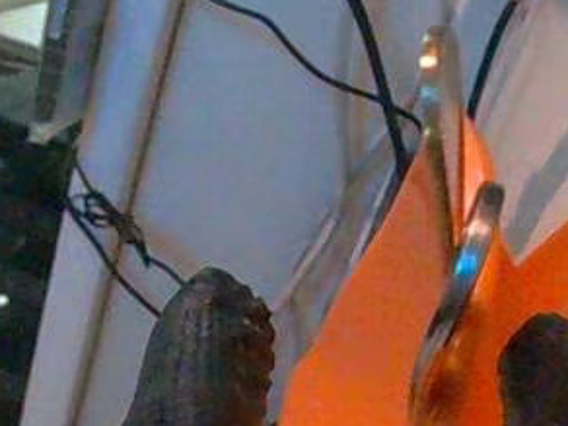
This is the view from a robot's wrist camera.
Question: How much further from the lens than the metal fork at 461,279 is the spot at pixel 388,78 (mm)? Leave out the unit.
Answer: 406

Question: How much further from the lens than the spot at pixel 119,199 is the spot at pixel 92,393 (mm)? Leave out the unit.
Answer: 93

Question: How much further from the lens than the spot at pixel 364,59 is the spot at pixel 8,214 (mm)? Leave out the unit.
Answer: 162

Question: How much further from the lens than the spot at pixel 463,265 is the spot at pixel 316,181 (mm)? Leave out the unit.
Answer: 437

Question: What's the distance between the spot at pixel 316,181 and the metal fork at 461,279 (mm)? Leave out the unit.
Answer: 438

